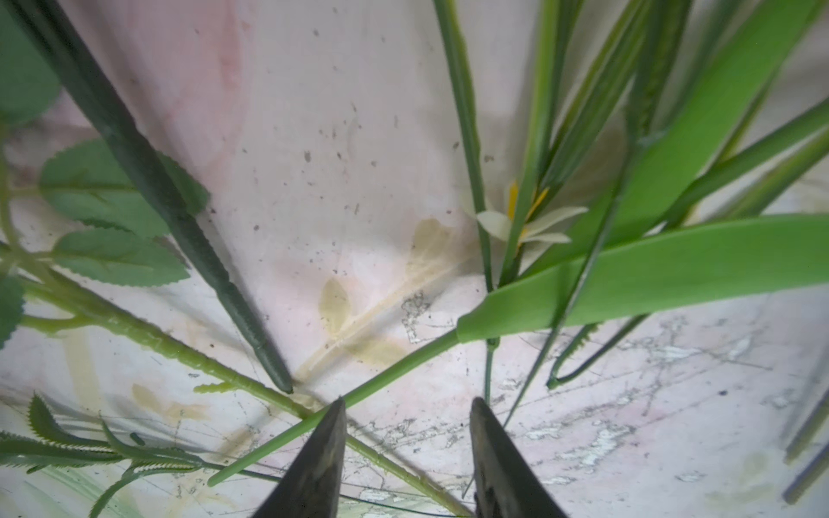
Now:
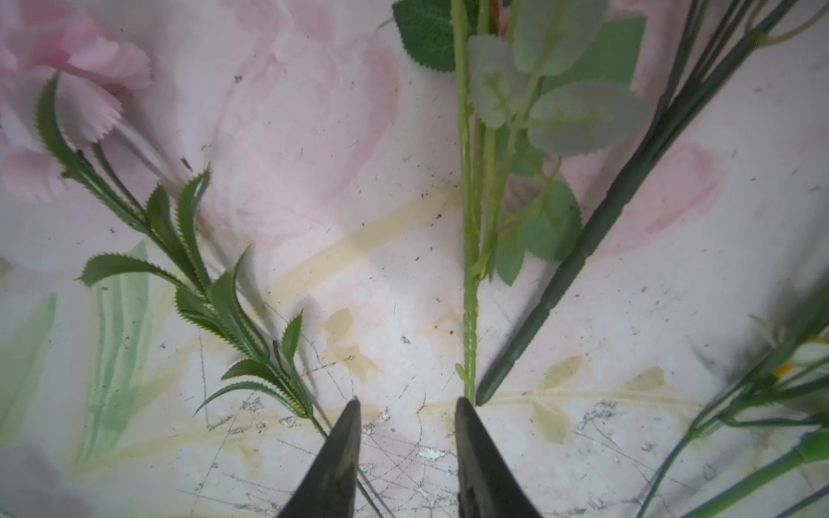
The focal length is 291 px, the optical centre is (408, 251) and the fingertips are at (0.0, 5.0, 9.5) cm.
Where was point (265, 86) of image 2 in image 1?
out of view
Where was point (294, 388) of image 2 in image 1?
[177, 453]
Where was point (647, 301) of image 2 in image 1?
[328, 168]
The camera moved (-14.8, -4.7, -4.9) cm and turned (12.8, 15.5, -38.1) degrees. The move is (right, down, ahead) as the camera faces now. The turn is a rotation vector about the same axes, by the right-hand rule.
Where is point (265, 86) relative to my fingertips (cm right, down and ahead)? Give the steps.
Match in image 1: out of view, so can't triangulate
Depth ≈ 11.9 cm
Right of the camera ≈ -5.8 cm
Down from the camera ≈ -6.4 cm
Offset = (right, down, depth) − fingertips = (-5.8, -6.4, 11.9) − (0.0, 5.0, 9.5) = (-5.8, -11.4, 2.4) cm
Between the fingers? no
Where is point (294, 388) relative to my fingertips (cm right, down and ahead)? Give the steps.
Match in image 1: (177, 453)
Lens distortion: small
With the camera's turn undone = (177, 453) rotated by (-12.8, -15.5, 38.1) degrees = (-227, 322)
Shift in x = -227 − 294 = -521 px
Pixels from centre = -227 − 408 = -635 px
Depth = (focal length × move right − pixels from centre × move ahead) / shift = (291 × (-14.8) − (-635) × (-4.9)) / (-521) = (-4306.8 − 3111.5) / (-521) = -7418.3 / (-521) = 14.2 cm
Right of the camera ≈ -5.6 cm
Down from the camera ≈ 6.3 cm
Offset = (right, down, depth) − fingertips = (-5.6, 6.3, 14.2) − (0.0, 5.0, 9.5) = (-5.6, 1.3, 4.7) cm
Between the fingers? no
